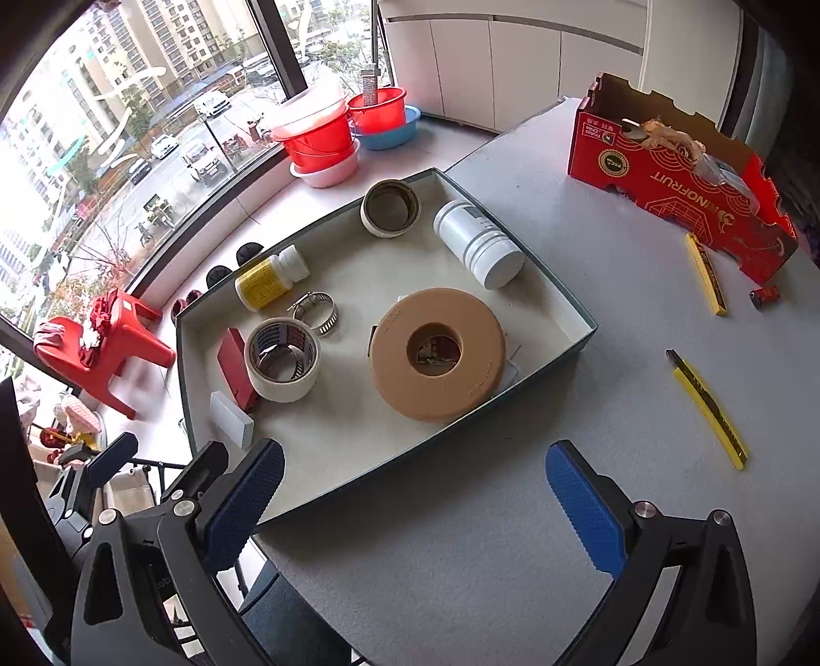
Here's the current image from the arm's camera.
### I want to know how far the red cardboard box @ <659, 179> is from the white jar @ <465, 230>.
9.0 in.

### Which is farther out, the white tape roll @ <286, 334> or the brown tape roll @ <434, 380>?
The white tape roll.

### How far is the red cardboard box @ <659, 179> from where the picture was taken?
8.3 in.

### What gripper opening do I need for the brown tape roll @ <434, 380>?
3.3 in.

